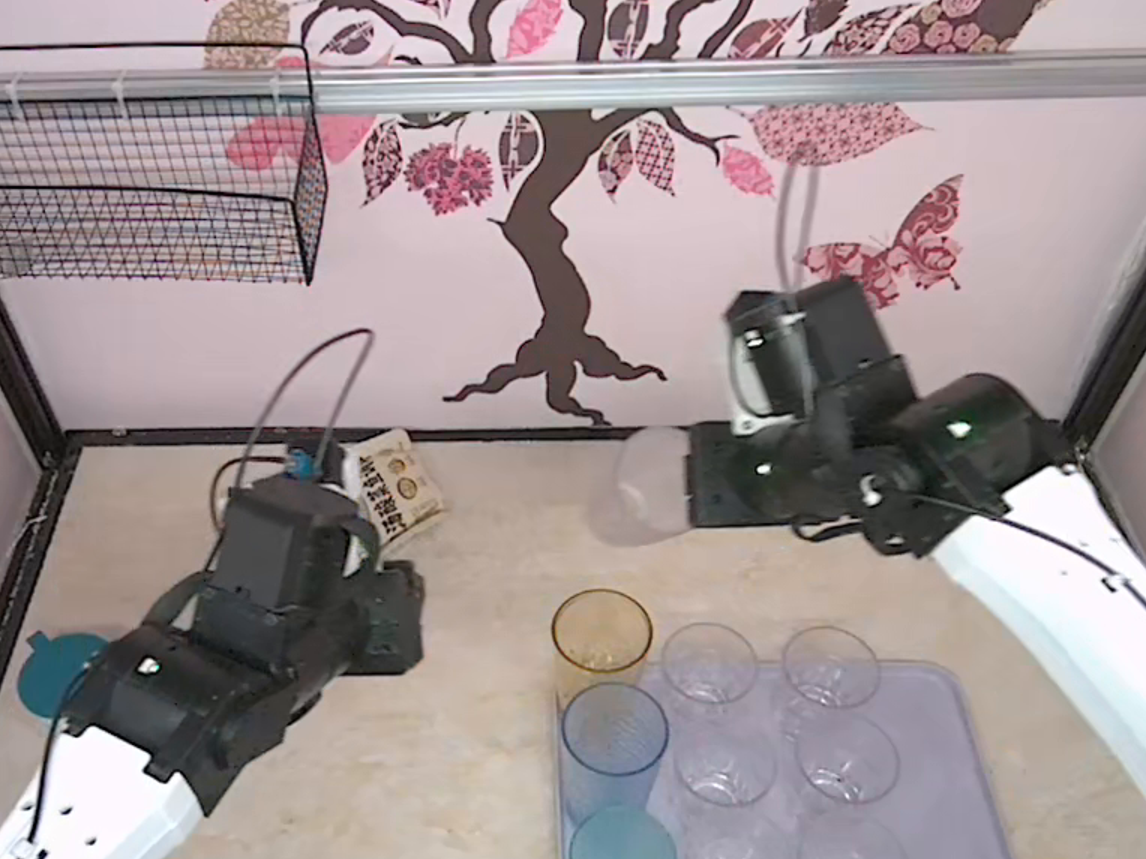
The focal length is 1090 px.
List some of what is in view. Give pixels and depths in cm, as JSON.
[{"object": "lilac plastic tray", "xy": [776, 804], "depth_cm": 94.9}, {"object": "clear glass back row", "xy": [849, 759], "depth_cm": 96.5}, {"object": "blue tall glass", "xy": [606, 724], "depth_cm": 90.4}, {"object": "yellow tall glass", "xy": [600, 634], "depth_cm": 90.8}]
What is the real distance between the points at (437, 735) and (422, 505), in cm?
25.2
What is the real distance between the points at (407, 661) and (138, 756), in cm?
21.0
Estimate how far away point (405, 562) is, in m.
0.682
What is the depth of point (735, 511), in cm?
67.4
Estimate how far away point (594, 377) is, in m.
1.226
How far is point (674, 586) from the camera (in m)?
1.114
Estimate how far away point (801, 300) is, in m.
0.549
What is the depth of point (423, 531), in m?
1.128
